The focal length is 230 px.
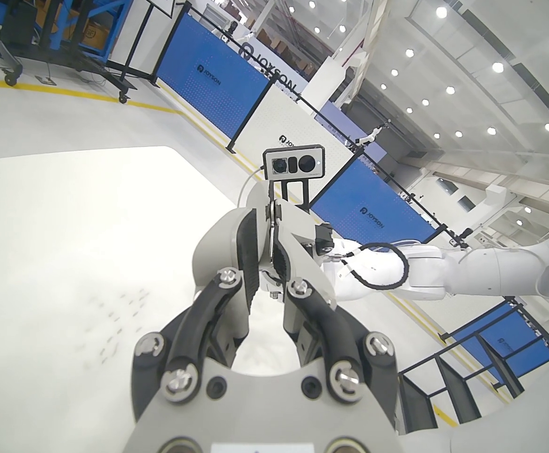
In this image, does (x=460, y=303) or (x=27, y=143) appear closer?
(x=27, y=143)

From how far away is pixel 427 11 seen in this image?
11.088 ft

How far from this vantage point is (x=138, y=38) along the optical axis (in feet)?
7.682

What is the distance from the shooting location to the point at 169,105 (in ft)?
9.743

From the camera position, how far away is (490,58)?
322.8cm

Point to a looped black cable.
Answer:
(406, 268)

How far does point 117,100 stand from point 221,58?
147.7 centimetres

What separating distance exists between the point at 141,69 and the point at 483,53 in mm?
5134

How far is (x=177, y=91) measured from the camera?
125.29 inches

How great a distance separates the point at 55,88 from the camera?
1.664 m

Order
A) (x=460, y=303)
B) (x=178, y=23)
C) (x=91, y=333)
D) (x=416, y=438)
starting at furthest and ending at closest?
(x=460, y=303)
(x=178, y=23)
(x=416, y=438)
(x=91, y=333)

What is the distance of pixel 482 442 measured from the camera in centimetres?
26.4

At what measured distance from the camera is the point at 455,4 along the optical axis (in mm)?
2948

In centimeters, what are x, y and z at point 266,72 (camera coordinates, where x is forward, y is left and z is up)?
(285.5, 10.0, 196.6)

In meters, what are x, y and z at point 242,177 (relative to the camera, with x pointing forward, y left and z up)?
(2.994, 0.421, 0.652)

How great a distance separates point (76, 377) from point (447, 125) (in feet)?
23.884

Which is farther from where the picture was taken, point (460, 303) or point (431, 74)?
point (431, 74)

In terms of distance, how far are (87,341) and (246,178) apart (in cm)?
293.6
